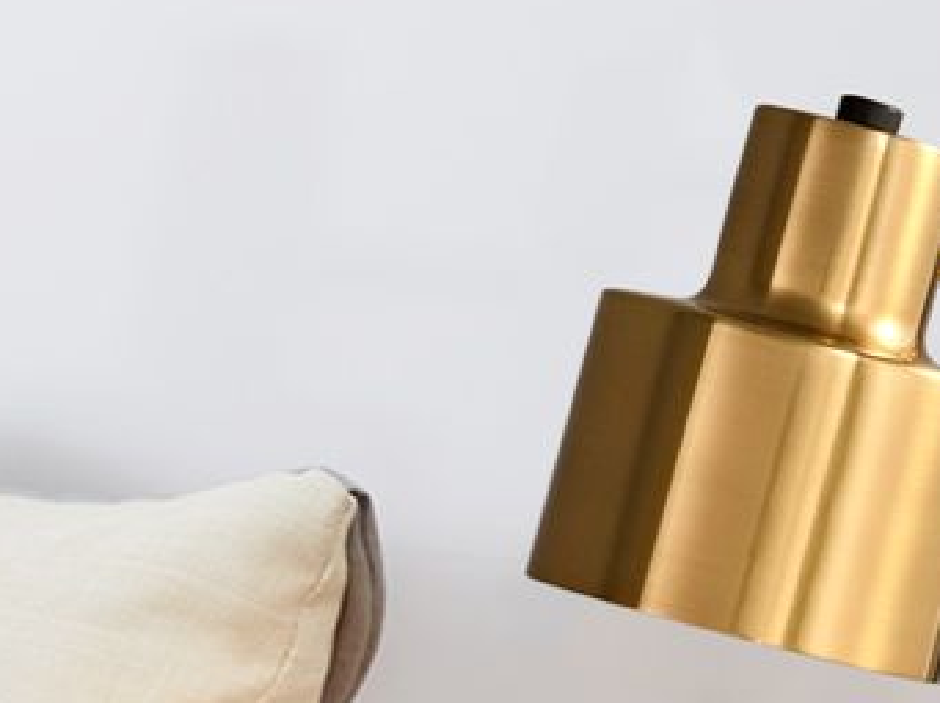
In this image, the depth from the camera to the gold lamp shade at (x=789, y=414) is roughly 1.32 meters.
